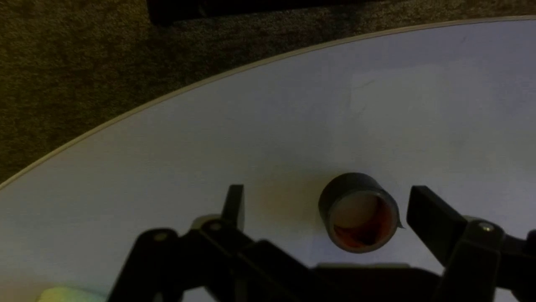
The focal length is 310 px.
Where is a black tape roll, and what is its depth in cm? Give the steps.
Pixel: (358, 208)
Endpoints: (327, 184), (385, 242)
Size in pixels = √((385 - 327)² + (242 - 184)²) = 82 px
Physical size ≈ 5.3 cm
Depth = focal length × physical size / size in pixels = 310 × 5.3 / 82 = 20.0 cm
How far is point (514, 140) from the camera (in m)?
0.213
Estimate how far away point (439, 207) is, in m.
0.132
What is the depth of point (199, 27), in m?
0.890
